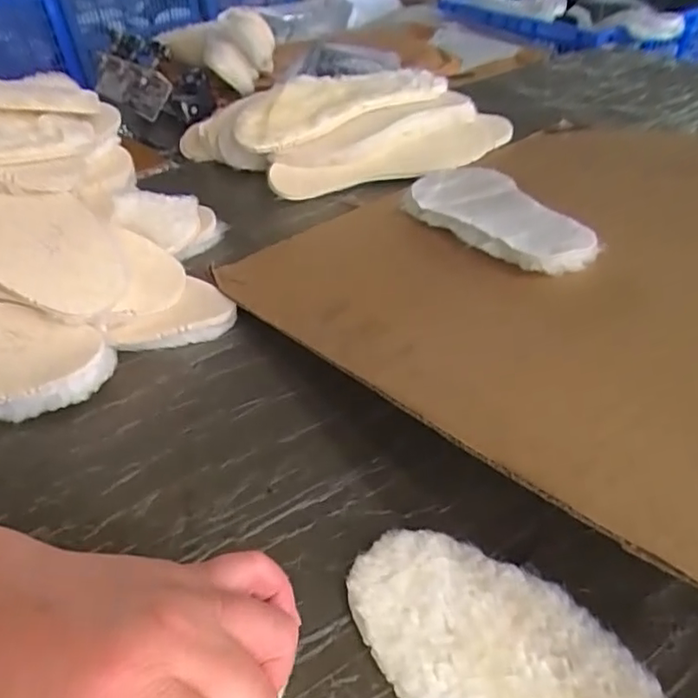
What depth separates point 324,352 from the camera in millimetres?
428

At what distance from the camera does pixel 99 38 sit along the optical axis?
2.254 metres

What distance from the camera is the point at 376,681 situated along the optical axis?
308 millimetres

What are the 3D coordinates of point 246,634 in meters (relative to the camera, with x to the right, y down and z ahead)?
(-0.039, 0.108, 0.228)

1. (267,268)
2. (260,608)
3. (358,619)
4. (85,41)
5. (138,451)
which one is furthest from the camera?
(85,41)

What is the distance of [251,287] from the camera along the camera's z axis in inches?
22.02

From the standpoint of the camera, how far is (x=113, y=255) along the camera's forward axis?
0.499 meters

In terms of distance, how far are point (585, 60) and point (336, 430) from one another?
35.94 inches

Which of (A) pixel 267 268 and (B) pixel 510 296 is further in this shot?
(A) pixel 267 268

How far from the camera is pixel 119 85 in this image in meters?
0.907

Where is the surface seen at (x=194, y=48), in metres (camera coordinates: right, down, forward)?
(-0.213, -0.414, 0.813)

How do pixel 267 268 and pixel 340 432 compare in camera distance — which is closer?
pixel 340 432

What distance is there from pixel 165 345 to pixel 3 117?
0.236 m

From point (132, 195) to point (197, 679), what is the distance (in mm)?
507

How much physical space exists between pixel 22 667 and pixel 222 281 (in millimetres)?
412

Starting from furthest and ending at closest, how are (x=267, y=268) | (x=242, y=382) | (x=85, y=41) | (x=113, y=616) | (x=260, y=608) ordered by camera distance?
(x=85, y=41), (x=267, y=268), (x=242, y=382), (x=260, y=608), (x=113, y=616)

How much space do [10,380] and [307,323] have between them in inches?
8.72

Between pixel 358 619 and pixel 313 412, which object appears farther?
pixel 313 412

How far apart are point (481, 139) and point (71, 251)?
528mm

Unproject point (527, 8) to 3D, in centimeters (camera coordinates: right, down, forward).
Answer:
(38.0, -72.4, 126.1)

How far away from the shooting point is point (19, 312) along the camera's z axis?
0.476m

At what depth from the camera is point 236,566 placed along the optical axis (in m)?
0.258

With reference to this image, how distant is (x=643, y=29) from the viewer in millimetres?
1051
